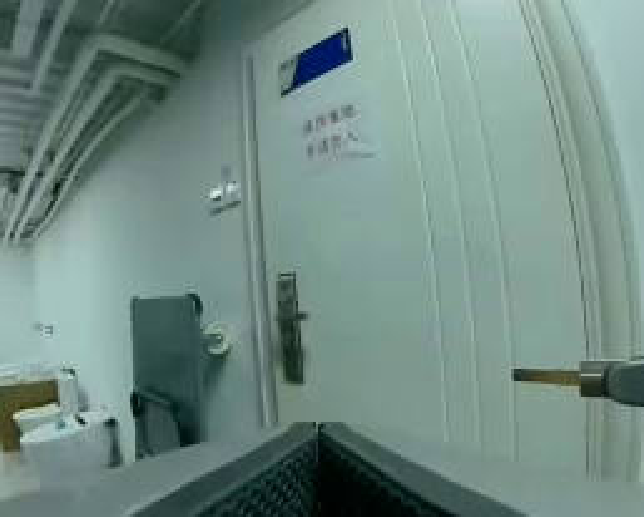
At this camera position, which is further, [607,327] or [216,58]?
[216,58]

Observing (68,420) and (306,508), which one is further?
(68,420)

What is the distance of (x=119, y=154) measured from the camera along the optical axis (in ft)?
7.513

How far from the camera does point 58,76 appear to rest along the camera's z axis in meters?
1.961

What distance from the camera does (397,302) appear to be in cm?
91.8

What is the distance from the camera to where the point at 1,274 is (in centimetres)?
390.0

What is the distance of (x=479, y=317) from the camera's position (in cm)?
78.9

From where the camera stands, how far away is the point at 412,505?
7.2 centimetres

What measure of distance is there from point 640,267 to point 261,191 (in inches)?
41.14

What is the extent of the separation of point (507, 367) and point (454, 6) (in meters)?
0.850

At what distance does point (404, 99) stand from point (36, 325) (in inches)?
206.04

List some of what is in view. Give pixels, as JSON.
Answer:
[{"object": "key", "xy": [555, 377]}]

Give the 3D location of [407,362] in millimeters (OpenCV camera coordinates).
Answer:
(207, 254, 899)

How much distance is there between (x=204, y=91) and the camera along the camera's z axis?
1582 mm

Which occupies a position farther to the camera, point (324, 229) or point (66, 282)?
point (66, 282)

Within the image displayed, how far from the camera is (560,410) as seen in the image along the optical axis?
0.672m

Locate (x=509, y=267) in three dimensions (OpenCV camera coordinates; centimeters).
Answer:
(39.2, 2.1, 74.8)

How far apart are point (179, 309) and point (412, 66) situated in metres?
1.118
